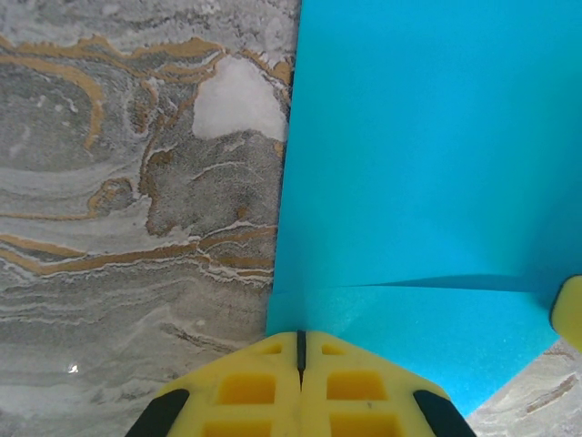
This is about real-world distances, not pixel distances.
Straight-line distance, the spot at x=458, y=197 to the spot at x=247, y=26: 7 centimetres.
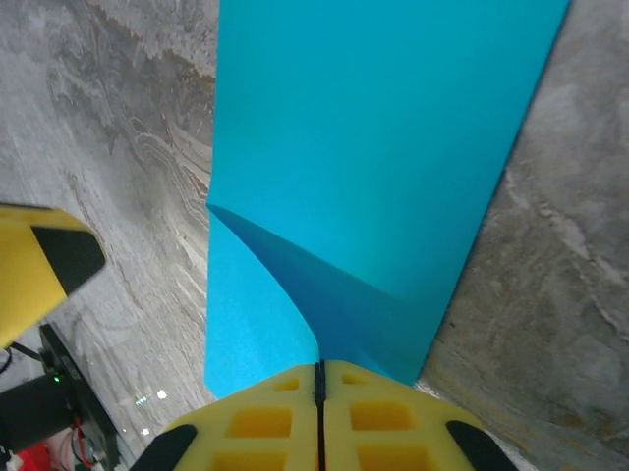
Straight-line distance, the spot at x=117, y=396 to the spot at x=493, y=369: 32 centimetres.
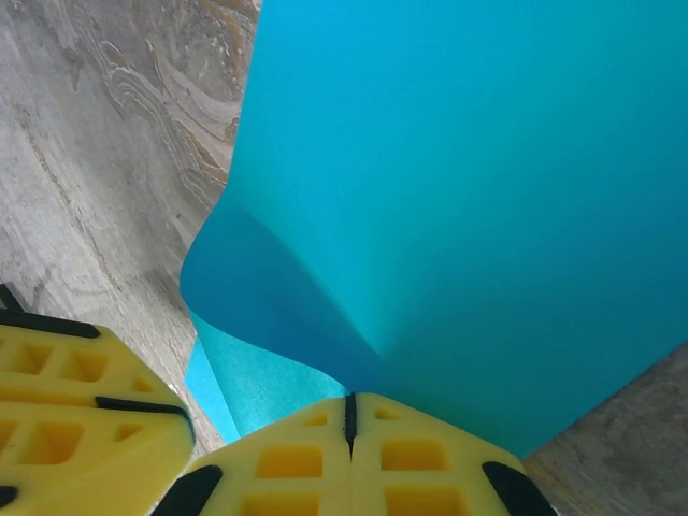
Straight-line distance, the spot at x=87, y=284 to the spot at x=632, y=184: 25 centimetres.
